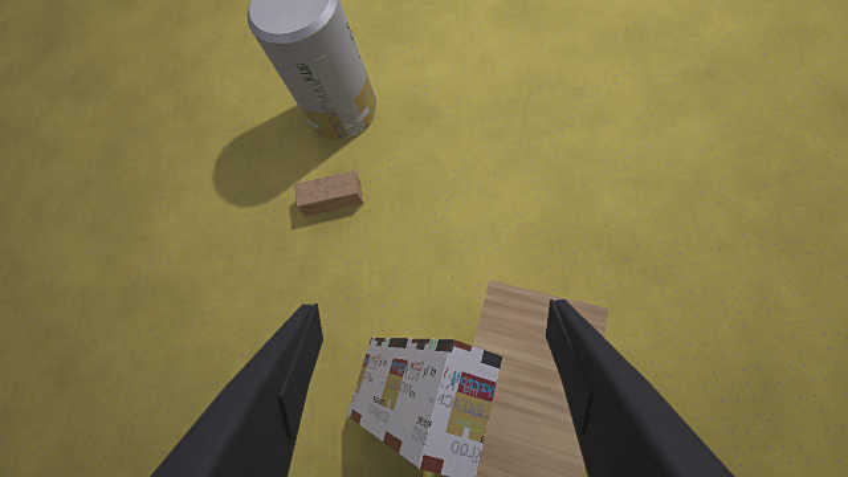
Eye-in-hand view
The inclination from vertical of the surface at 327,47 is 0 deg.
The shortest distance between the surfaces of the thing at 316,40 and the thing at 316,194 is 0.046 m.
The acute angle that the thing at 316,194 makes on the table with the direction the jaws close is 9 deg.
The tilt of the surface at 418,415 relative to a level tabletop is 58 deg.
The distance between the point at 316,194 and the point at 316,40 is 0.118 m.
